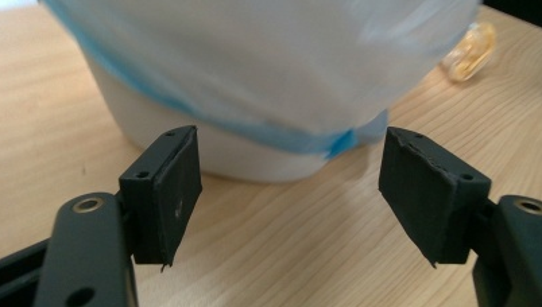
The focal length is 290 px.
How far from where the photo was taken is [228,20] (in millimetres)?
95

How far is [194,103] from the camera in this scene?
13.7 centimetres

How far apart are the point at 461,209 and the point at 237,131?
0.360 feet

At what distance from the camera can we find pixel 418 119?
0.272 m

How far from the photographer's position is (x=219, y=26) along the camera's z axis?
97 mm

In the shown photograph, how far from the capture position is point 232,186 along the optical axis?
0.206 m

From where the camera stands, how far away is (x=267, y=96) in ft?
0.410

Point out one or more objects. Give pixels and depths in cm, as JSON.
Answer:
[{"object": "bag", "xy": [337, 140], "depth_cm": 17.2}, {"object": "bin wall", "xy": [209, 147], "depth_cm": 17.9}]

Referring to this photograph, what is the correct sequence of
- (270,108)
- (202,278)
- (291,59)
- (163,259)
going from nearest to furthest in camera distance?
(163,259), (291,59), (270,108), (202,278)

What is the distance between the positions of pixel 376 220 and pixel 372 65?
12.4 cm

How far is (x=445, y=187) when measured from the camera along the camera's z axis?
0.241 ft

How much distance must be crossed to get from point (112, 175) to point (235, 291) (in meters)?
0.116

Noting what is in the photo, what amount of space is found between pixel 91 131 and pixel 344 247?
8.14 inches

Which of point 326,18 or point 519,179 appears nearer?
point 326,18

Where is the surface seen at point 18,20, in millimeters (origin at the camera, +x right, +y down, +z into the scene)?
(-283, -149, 326)

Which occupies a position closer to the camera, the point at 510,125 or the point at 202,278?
the point at 202,278

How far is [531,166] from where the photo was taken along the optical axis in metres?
0.243

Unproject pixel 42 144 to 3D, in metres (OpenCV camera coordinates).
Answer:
(-0.169, -0.007, 0.216)
